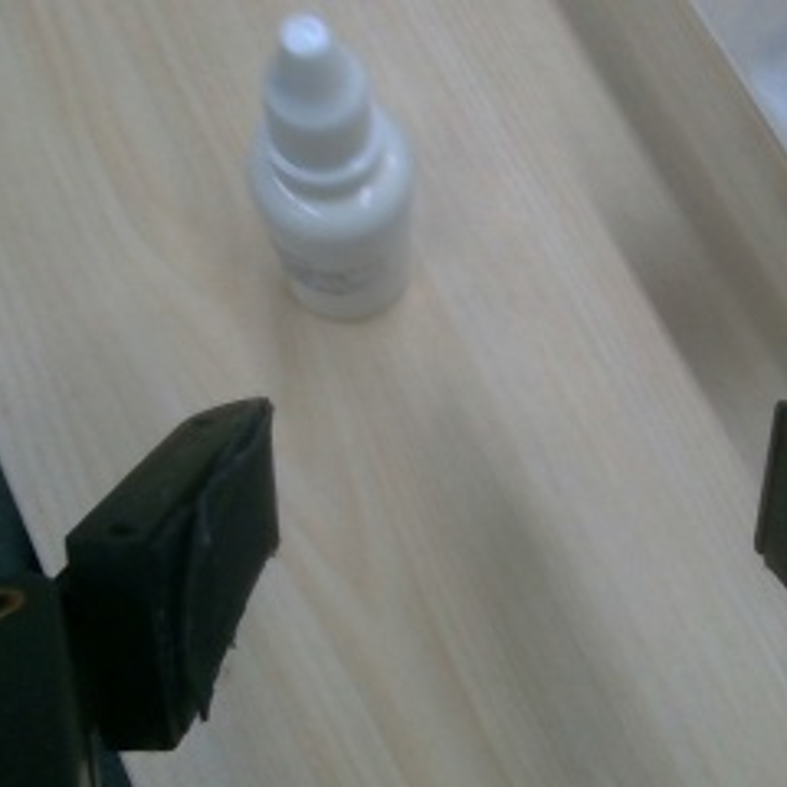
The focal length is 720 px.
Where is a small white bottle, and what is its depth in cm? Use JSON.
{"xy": [329, 162], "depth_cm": 11.5}
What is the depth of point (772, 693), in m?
0.168
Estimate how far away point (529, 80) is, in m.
0.193
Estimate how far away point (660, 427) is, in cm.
17.8
